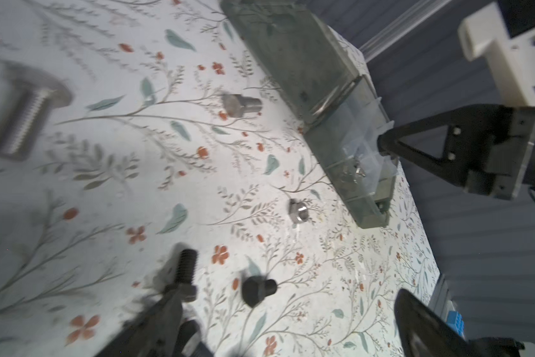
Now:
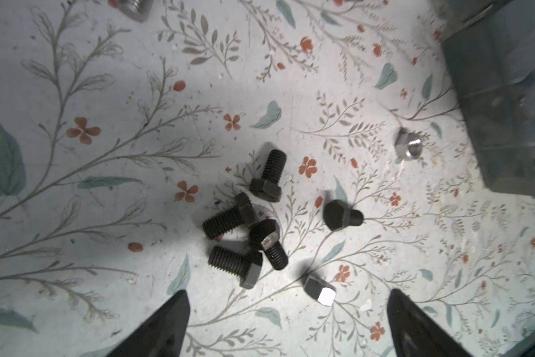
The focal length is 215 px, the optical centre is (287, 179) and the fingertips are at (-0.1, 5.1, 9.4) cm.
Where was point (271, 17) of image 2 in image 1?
[167, 136]
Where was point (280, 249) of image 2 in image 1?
[204, 349]
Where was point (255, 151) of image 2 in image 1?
[165, 255]
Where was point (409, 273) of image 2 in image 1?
[325, 318]
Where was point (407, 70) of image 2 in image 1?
[285, 157]
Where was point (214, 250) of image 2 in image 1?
out of view
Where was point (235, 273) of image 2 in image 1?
out of view
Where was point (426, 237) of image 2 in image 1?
[329, 281]
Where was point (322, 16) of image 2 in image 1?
[212, 129]
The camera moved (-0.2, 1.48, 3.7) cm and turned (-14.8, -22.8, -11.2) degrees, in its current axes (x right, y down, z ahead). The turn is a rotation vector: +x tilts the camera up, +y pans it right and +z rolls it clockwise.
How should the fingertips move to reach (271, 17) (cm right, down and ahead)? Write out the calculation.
In image 1: (167, 136)
Lens distortion: small, but non-square pixels can throw off triangulation
Estimated depth ≈ 16.4 cm
Right of the camera ≈ -1.3 cm
Down from the camera ≈ -11.6 cm
Offset = (right, down, depth) − fingertips = (-1.3, -11.6, 16.4) − (-0.1, 5.1, 9.4) = (-1.2, -16.7, 7.0) cm
Between the fingers? no
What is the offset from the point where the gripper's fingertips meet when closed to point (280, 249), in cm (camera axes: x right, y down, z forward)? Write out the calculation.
In image 1: (204, 349)
Lens distortion: small
With the camera's turn undone = (204, 349) rotated by (14.8, 22.8, 11.2) degrees = (278, 256)
Shift in y = 256 − 249 = 7 px, too small to triangulate
Estimated depth ≈ 15.6 cm
Right of the camera ≈ -0.5 cm
Down from the camera ≈ 4.7 cm
Offset = (right, down, depth) − fingertips = (-0.5, 4.7, 15.6) − (-0.1, 5.1, 9.4) = (-0.4, -0.4, 6.2) cm
Between the fingers? no
